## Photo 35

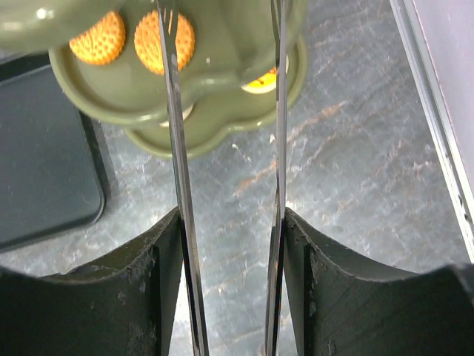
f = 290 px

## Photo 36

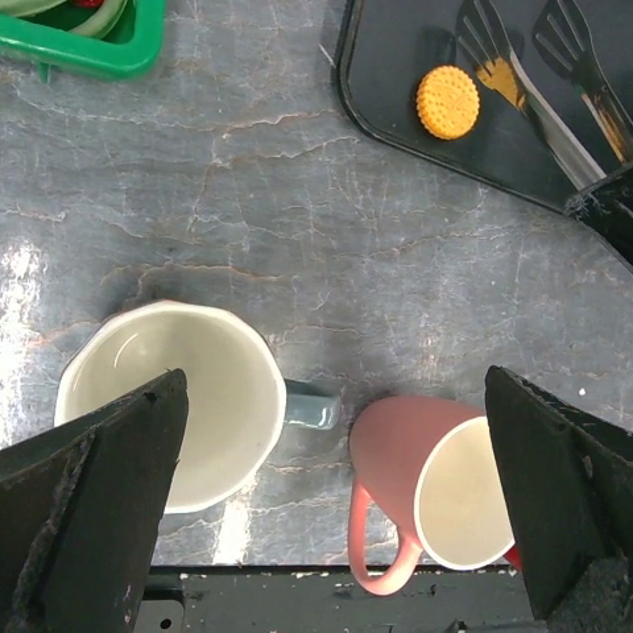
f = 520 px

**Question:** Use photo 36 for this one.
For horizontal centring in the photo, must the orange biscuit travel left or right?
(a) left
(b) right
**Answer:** (a) left

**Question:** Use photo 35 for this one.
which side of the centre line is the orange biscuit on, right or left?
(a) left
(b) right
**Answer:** (a) left

